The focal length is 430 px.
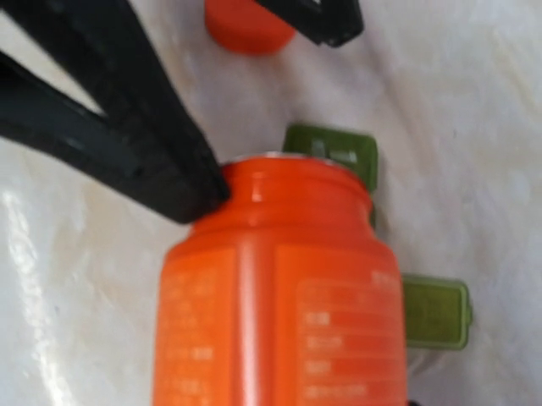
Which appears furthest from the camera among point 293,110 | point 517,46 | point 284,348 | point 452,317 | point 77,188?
point 517,46

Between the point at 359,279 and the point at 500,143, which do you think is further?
the point at 500,143

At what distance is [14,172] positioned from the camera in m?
0.187

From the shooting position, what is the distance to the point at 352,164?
17.8 centimetres

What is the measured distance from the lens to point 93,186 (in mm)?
189

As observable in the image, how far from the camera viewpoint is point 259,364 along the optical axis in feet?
0.202

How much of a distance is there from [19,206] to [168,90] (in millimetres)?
151

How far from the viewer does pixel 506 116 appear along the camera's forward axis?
0.746ft

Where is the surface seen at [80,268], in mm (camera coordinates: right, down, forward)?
(-80, 28, 177)

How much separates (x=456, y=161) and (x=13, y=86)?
0.661 feet

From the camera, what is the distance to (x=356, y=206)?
0.277 ft

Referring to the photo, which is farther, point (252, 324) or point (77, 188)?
point (77, 188)

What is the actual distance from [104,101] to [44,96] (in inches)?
0.99

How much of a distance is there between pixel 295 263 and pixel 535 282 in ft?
0.613

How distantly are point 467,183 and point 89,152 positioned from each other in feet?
0.622

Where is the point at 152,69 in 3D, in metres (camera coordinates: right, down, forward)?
(-0.018, -0.021, 0.065)

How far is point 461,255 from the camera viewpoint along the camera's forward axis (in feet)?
0.646

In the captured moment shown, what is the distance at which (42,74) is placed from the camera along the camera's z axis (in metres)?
0.205

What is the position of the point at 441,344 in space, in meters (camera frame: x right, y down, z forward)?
(0.070, 0.057, 0.162)

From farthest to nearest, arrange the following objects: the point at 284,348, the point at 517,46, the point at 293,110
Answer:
the point at 517,46 > the point at 293,110 > the point at 284,348

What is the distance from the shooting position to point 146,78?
0.211 ft

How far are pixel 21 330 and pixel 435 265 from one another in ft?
0.615

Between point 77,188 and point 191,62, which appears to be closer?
point 77,188
